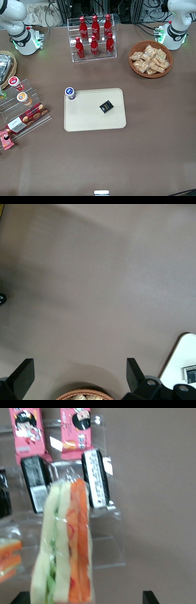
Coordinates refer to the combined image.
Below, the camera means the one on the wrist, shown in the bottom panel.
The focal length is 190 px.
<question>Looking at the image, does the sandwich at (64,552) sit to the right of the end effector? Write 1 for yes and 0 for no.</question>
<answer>0</answer>
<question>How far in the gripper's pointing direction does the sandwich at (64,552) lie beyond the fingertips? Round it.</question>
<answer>Around 0.03 metres.</answer>
